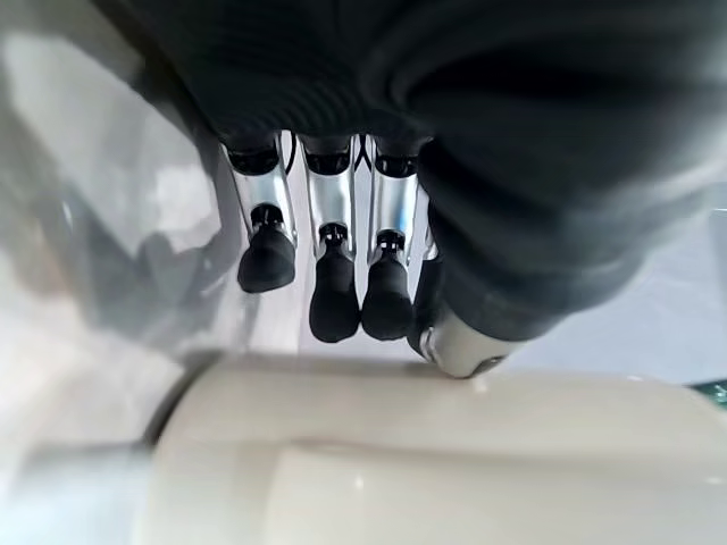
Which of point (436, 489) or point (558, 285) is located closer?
point (558, 285)

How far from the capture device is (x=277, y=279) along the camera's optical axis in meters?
0.122

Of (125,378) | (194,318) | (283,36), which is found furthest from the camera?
(194,318)

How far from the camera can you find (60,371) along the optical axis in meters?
0.067

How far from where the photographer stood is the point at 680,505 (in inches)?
3.57

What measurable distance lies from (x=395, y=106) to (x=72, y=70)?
0.056 metres

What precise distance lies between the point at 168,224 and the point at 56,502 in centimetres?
6.5

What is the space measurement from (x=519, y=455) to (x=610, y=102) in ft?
0.308

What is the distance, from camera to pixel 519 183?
5.3 centimetres

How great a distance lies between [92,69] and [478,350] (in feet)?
0.337

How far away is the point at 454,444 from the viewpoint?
0.106m

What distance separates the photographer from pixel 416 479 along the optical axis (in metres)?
0.100

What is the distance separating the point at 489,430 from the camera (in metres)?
0.109

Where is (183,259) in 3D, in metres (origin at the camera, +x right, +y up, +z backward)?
(-0.053, 0.010, -0.101)

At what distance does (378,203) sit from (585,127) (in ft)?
0.321

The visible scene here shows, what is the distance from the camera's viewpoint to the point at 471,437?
107mm

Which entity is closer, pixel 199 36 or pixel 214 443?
pixel 199 36

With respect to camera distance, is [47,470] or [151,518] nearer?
[47,470]

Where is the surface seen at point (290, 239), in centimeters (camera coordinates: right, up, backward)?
(-3.0, 2.2, -13.5)

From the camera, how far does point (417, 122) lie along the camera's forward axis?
6.2cm

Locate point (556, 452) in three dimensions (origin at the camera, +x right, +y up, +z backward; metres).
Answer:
(0.055, -0.046, -0.104)

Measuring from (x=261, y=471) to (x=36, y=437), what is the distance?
0.053 meters

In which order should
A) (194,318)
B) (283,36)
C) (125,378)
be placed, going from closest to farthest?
(283,36), (125,378), (194,318)
